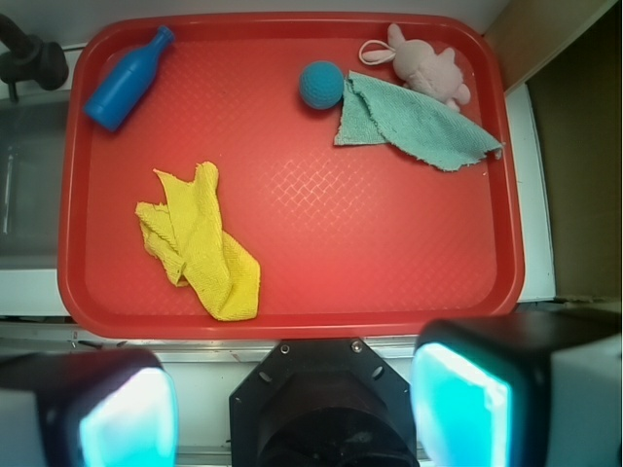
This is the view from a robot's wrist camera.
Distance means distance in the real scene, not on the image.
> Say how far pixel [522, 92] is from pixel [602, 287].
21.1 centimetres.
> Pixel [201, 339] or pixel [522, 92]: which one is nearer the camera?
Pixel [201, 339].
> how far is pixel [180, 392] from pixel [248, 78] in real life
29.4 centimetres.
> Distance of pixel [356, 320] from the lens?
27.0 centimetres.
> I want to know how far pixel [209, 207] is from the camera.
25.4 centimetres.
